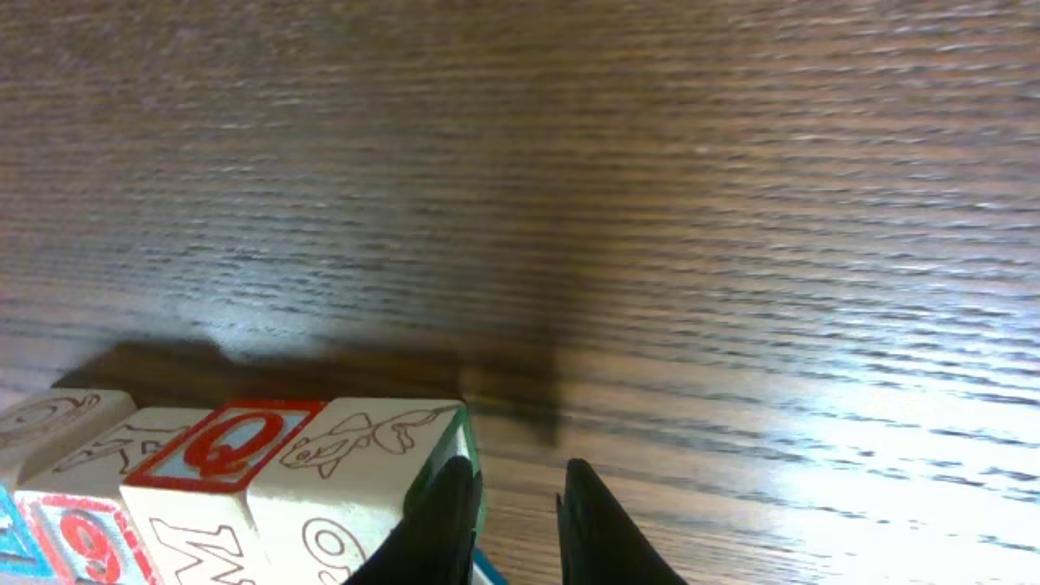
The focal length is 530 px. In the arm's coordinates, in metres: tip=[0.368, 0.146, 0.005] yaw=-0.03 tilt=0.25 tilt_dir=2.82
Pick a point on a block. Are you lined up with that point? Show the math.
Block: at (70, 501)
Spot straight below the gripper: (530, 440)
Error right in the image ≈ -0.085 m
Error up in the image ≈ -0.010 m
Image right, in the arm's axes = (cos(yaw), sin(yaw)) = (cos(-0.03), sin(-0.03)) = (1.000, -0.030)
Image up, in the arm's axes = (-sin(yaw), cos(yaw)) = (0.030, 1.000)
Move = error right · image right + error up · image up = -0.085 · (1.000, -0.030) + (-0.010) · (0.030, 1.000) = (-0.085, -0.007) m
Target = tip + move = (0.368, 0.146) + (-0.085, -0.007) = (0.283, 0.139) m
Length of the move = √((-0.085)² + (-0.007)²) = 0.085 m
Lined up (within 0.02 m)? 0.085 ≥ 0.02, so no
